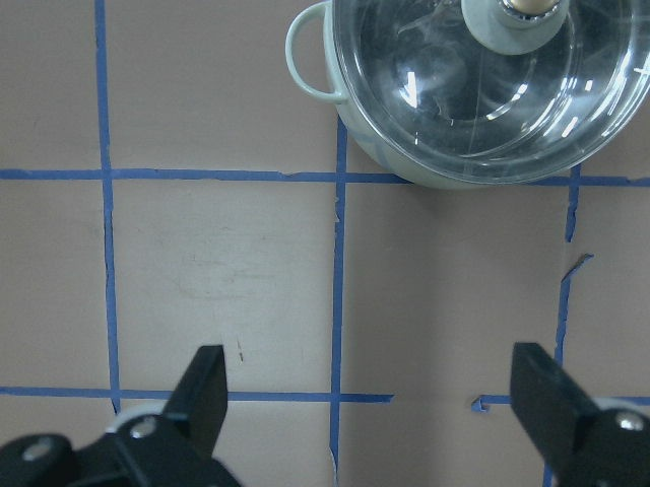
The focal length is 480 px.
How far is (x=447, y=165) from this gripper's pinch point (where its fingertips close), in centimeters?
21.3

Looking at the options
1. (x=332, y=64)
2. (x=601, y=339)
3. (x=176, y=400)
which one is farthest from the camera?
(x=601, y=339)

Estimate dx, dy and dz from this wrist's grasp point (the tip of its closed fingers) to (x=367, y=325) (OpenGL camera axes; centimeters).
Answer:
(2.4, -4.8, -33.7)

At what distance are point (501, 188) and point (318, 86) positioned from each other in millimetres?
209

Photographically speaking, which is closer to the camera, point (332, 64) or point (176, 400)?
point (176, 400)

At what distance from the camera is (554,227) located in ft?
1.589

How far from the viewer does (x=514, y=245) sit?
486 mm

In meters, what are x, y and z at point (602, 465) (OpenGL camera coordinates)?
(0.047, -0.039, -0.082)

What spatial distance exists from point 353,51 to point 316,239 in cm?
20.4

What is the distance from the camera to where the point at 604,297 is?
49.4cm

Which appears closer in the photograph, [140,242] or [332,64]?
[332,64]

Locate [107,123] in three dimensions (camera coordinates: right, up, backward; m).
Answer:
(-0.224, 0.118, -0.469)

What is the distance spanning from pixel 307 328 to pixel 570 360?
0.281 metres

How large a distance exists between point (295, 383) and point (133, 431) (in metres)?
0.422

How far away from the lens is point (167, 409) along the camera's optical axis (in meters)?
0.110

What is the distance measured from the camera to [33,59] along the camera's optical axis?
461mm

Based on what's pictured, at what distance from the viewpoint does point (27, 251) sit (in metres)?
0.484

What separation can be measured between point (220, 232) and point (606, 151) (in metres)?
0.397

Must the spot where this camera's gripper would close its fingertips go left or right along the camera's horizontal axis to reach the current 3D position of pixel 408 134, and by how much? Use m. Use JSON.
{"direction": "right", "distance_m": 0.042}

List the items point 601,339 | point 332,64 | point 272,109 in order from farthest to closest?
point 601,339
point 272,109
point 332,64

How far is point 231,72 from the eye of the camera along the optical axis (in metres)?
0.464

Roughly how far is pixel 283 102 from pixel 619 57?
11.23 inches

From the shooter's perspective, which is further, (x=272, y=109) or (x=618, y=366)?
(x=618, y=366)

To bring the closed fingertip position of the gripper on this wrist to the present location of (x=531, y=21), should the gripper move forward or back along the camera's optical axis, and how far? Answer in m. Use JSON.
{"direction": "forward", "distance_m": 0.121}

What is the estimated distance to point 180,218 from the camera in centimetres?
48.1

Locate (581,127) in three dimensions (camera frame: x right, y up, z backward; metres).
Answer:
(0.182, 0.085, -0.349)

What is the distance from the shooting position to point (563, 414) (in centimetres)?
11.2
